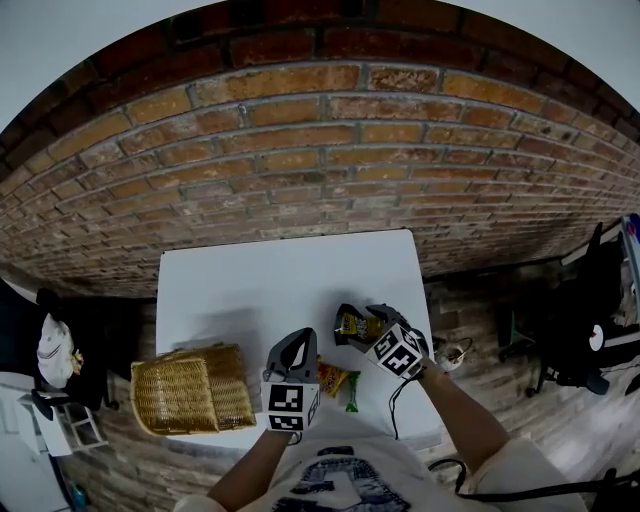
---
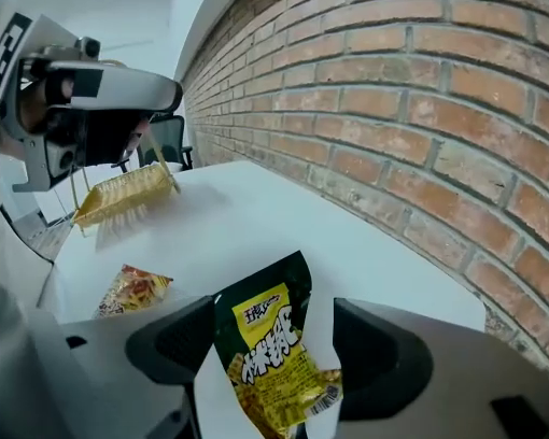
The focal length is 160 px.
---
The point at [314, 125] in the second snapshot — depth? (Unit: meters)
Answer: Approx. 0.338 metres.
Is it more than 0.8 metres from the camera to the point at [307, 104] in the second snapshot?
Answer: No.
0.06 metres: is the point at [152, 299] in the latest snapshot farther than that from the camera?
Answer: Yes.
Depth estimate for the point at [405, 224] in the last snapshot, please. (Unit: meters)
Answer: Approx. 0.240 metres.
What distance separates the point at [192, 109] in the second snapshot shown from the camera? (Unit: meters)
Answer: Approx. 1.368 metres.
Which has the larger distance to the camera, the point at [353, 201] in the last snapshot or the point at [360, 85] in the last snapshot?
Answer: The point at [353, 201] in the last snapshot.
